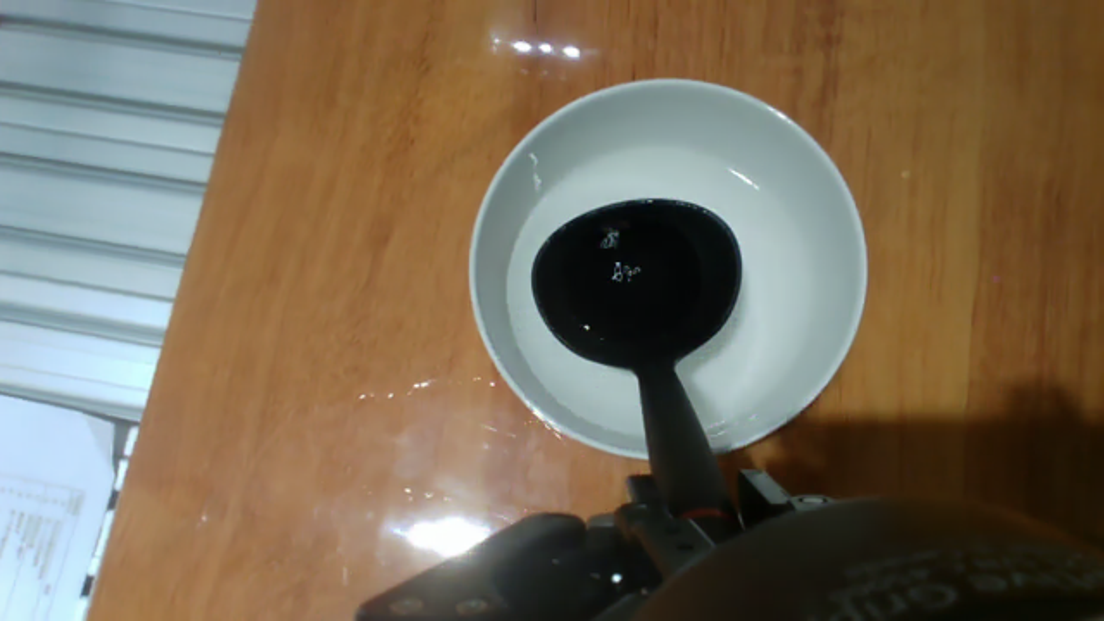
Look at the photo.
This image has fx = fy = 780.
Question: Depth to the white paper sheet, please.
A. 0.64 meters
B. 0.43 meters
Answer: B.

